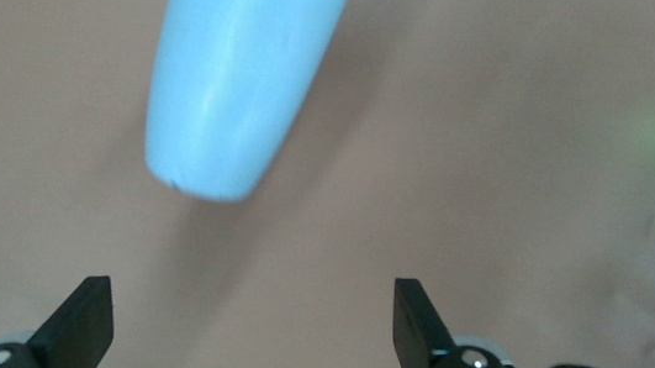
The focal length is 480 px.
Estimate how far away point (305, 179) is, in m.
0.566
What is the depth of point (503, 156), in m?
0.596
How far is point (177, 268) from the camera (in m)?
0.538
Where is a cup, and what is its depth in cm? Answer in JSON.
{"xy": [252, 15], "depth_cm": 23.7}
